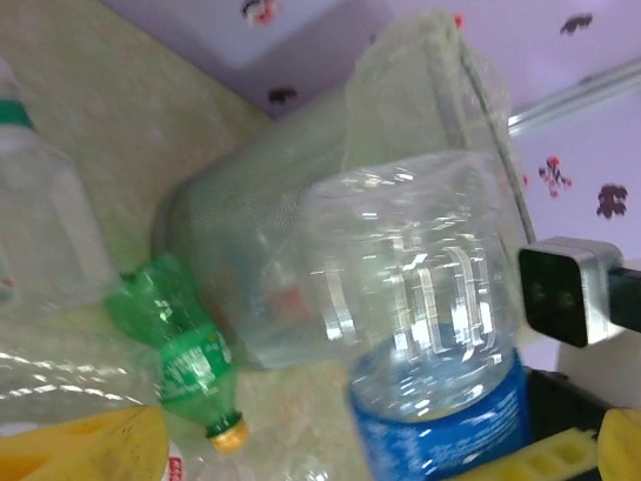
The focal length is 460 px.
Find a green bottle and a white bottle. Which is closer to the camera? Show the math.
Green bottle: at (158, 311), depth ≈ 32.9 cm
White bottle: at (55, 266), depth ≈ 27.1 cm
Depths: 27.1 < 32.9
Closer to the camera: white bottle
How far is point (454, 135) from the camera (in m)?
0.25
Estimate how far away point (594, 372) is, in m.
0.20
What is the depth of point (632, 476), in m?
0.08
